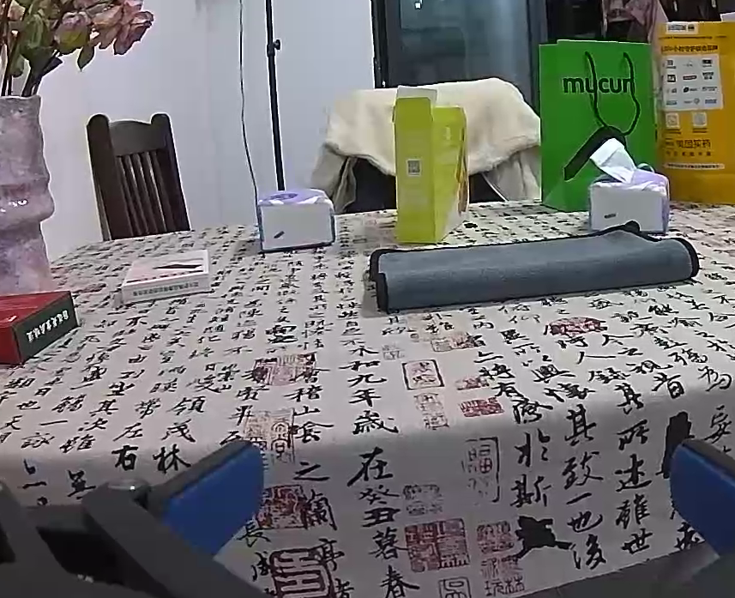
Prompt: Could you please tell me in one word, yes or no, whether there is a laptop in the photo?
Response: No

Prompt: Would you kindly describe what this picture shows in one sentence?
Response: A table covered with a calligraphy-print cloth holds a folded grey cloth with black edging, two tissue packs, several boxes, shopping bags and a vase of flowers, with blue-tipped gripper jaws in the foreground.

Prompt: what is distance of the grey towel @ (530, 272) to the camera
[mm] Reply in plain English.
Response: About 529 millimetres.

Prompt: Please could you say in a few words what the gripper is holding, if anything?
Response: Nothing, it's empty

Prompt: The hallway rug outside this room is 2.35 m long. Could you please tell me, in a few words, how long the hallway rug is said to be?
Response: 2.35 m

